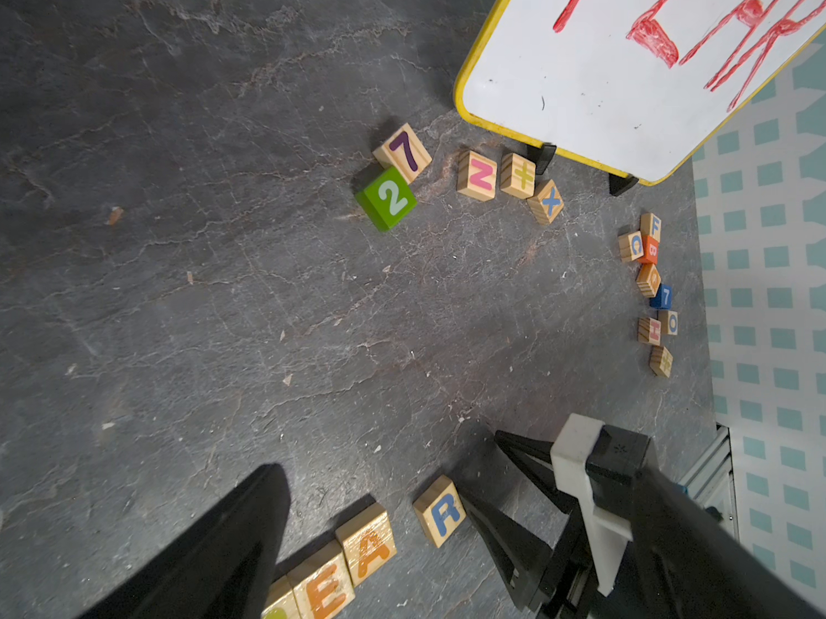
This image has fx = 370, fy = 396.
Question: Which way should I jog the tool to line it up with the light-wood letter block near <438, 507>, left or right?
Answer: Left.

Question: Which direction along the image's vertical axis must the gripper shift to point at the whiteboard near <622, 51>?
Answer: Up.

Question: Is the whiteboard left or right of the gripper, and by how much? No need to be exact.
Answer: 13 cm to the right.

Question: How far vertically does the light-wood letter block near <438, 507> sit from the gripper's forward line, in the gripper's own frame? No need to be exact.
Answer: 17 cm down.

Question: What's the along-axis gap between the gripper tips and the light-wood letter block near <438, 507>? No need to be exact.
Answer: 10 cm.

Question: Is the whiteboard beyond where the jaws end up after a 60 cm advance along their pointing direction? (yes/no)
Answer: No.

